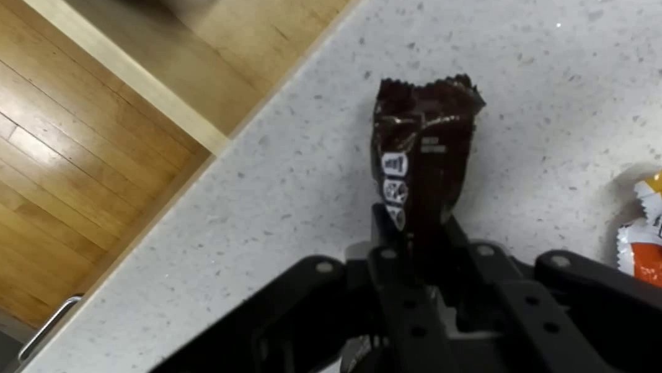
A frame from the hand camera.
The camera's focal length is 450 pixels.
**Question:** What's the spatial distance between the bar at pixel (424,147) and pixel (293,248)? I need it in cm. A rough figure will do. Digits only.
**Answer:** 8

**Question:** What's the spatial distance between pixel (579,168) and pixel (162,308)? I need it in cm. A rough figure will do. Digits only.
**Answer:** 18

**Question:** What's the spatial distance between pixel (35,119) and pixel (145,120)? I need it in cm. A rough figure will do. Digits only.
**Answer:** 27

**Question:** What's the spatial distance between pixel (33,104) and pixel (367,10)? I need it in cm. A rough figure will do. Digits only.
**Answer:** 117

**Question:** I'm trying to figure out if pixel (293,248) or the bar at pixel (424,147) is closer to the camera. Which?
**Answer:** bar at pixel (424,147)

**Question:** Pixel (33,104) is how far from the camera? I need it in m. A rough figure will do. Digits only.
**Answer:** 1.06

